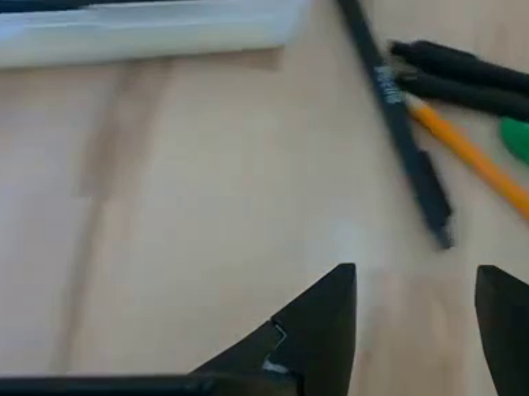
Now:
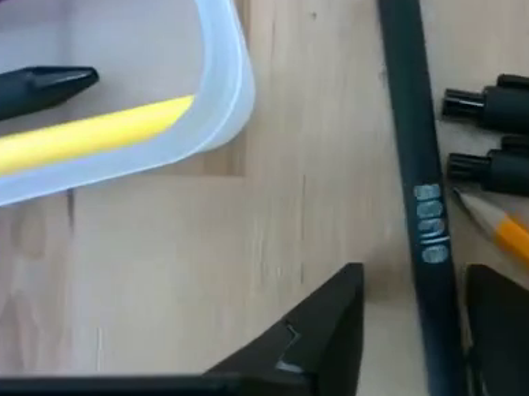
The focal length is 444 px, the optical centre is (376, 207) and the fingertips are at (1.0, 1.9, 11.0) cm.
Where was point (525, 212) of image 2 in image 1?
[435, 107]
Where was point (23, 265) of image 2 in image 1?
[128, 104]
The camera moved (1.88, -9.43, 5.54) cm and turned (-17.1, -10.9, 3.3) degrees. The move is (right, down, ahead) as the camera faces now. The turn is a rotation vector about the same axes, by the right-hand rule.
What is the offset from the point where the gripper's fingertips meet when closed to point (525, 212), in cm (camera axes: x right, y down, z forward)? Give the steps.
Match in image 1: (435, 107)
Lens distortion: small
Corrected for the turn = (435, 107) rotated by (17.1, 10.9, -3.3) degrees = (527, -63)
Shift in y = -63 - 212 = -275 px
Pixels from centre = -63 - 207 = -270 px
Depth = (focal length · move down - pixels from centre · move ahead) / shift = (444 · (-9.43) - (-270) · 5.54) / (-275) = (-4186.92 - (-1495.8)) / (-275) = -2691.12 / (-275) = 9.8 cm
Right of the camera = (x - centre x) · depth / focal length = (525 - 376) · 9.8 / 444 = 3.3 cm
Down from the camera = (y - centre y) · depth / focal length = (212 - 207) · 9.8 / 444 = 0.1 cm
From the fingertips = (right, down, depth) - fingertips = (3.3, 0.1, 9.8) - (1.0, 1.9, 11.0) = (2.3, -1.8, -1.2) cm
Between the fingers? no
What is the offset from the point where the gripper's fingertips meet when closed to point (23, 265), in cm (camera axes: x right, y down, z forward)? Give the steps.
Match in image 1: (128, 104)
Lens distortion: small
Corrected for the turn = (128, 104) rotated by (17.1, 10.9, -3.3) degrees = (200, -21)
Shift in y = -21 - 265 = -286 px
Pixels from centre = -21 - 207 = -228 px
Depth = (focal length · move down - pixels from centre · move ahead) / shift = (444 · (-9.43) - (-228) · 5.54) / (-286) = (-4186.92 - (-1263.12)) / (-286) = -2923.8 / (-286) = 10.2 cm
Right of the camera = (x - centre x) · depth / focal length = (23 - 376) · 10.2 / 444 = -8.1 cm
Down from the camera = (y - centre y) · depth / focal length = (265 - 207) · 10.2 / 444 = 1.3 cm
From the fingertips = (right, down, depth) - fingertips = (-8.1, 1.3, 10.2) - (1.0, 1.9, 11.0) = (-9.1, -0.6, -0.8) cm
Between the fingers? no
